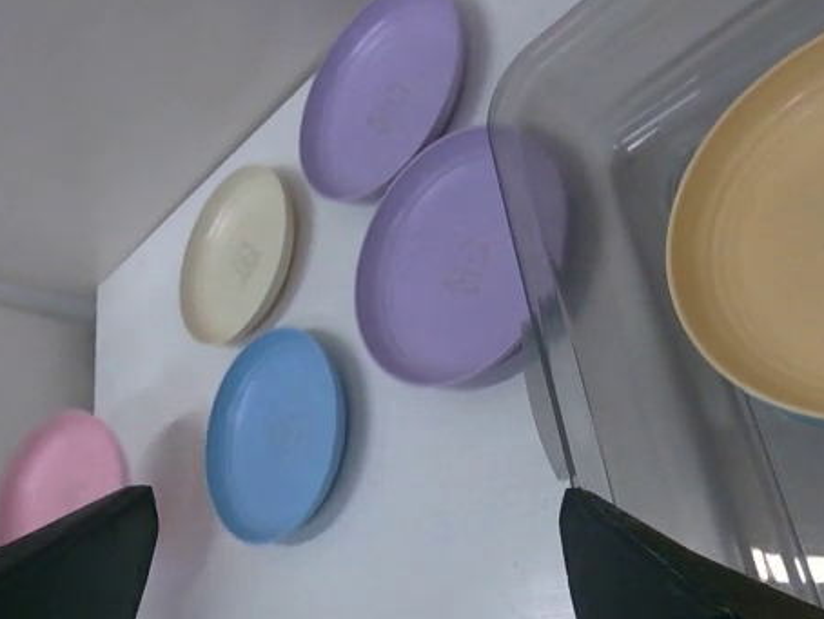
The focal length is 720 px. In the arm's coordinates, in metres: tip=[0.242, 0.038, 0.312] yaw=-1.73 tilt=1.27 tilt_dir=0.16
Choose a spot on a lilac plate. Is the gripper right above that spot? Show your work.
Lilac plate: at (441, 305)
Spot straight below the gripper: (807, 561)
Gap right in the picture ≈ -0.226 m
Gap up in the picture ≈ 0.202 m
Picture right, in the arm's axes = (cos(yaw), sin(yaw)) = (cos(-1.73), sin(-1.73)) = (-0.159, -0.987)
Picture up, in the arm's axes = (-sin(yaw), cos(yaw)) = (0.987, -0.159)
Move = gap right × picture right + gap up × picture up = -0.226 × (-0.159, -0.987) + 0.202 × (0.987, -0.159) = (0.235, 0.191) m
Goal = tip + move = (0.242, 0.038) + (0.235, 0.191) = (0.477, 0.229) m
Distance to move = √(0.235² + 0.191²) = 0.303 m
Lined up (within 0.02 m)? 0.303 ≥ 0.02, so no
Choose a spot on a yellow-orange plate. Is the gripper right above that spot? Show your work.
Yellow-orange plate: at (808, 256)
Spot straight below the gripper: (807, 561)
Gap right in the picture ≈ 0.028 m
Gap up in the picture ≈ 0.144 m
Picture right, in the arm's axes = (cos(yaw), sin(yaw)) = (cos(-1.73), sin(-1.73)) = (-0.159, -0.987)
Picture up, in the arm's axes = (-sin(yaw), cos(yaw)) = (0.987, -0.159)
Move = gap right × picture right + gap up × picture up = 0.028 × (-0.159, -0.987) + 0.144 × (0.987, -0.159) = (0.138, -0.051) m
Goal = tip + move = (0.242, 0.038) + (0.138, -0.051) = (0.380, -0.013) m
Distance to move = √(0.138² + (-0.051)²) = 0.147 m
Lined up (within 0.02 m)? 0.147 ≥ 0.02, so no
